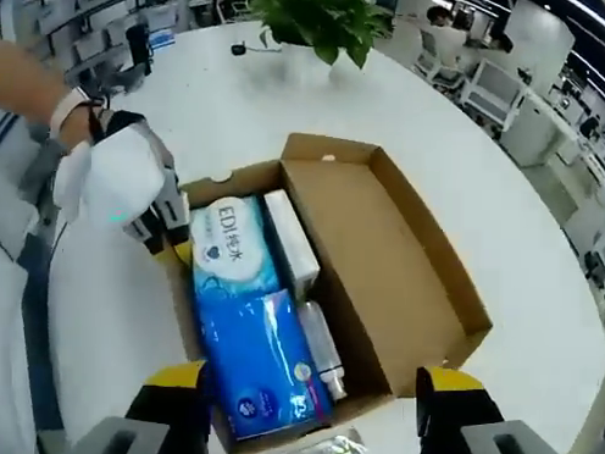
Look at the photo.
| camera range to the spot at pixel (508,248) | 397mm |
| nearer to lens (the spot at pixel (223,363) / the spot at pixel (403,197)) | the spot at pixel (223,363) |
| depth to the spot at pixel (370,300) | 232mm |
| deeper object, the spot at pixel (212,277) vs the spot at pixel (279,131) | the spot at pixel (279,131) |
